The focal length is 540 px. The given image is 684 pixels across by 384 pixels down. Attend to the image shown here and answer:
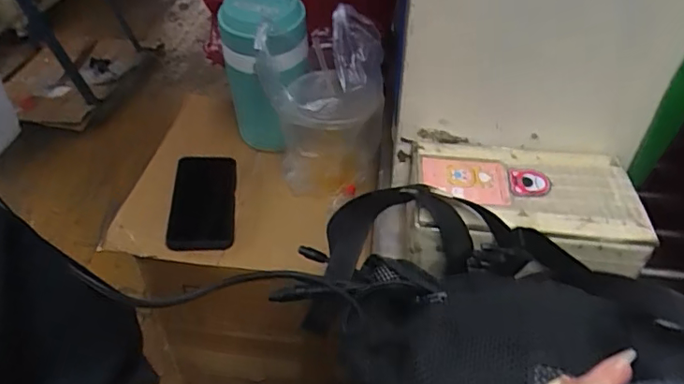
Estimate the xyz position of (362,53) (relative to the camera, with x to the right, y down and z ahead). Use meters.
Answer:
(0.023, -0.153, 0.595)

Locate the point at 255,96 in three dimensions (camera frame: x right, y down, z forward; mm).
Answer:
(-117, -129, 726)

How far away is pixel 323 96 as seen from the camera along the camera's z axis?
0.615 meters

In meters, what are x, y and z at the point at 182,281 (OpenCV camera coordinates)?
(-0.196, 0.110, 0.662)

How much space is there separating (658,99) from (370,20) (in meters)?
0.299

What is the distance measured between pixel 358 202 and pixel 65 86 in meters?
1.917

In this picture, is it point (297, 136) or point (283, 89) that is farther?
point (297, 136)

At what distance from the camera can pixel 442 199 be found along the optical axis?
0.452m

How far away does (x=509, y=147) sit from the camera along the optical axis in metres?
0.528

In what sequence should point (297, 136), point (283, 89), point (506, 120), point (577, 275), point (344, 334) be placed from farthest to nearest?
1. point (297, 136)
2. point (283, 89)
3. point (506, 120)
4. point (577, 275)
5. point (344, 334)

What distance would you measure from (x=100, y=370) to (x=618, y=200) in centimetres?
41.7

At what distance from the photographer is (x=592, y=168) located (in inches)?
19.87

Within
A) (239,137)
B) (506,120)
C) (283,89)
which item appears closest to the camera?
(506,120)

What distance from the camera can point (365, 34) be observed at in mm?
597

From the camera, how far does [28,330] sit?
0.238 m

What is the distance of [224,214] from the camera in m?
0.724

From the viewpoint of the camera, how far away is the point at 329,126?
617 mm

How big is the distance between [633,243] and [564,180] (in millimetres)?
78

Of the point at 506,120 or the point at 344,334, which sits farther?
the point at 506,120

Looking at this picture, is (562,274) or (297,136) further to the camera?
(297,136)

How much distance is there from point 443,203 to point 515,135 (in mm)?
127

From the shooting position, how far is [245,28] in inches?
24.59

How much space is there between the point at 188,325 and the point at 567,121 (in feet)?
1.748
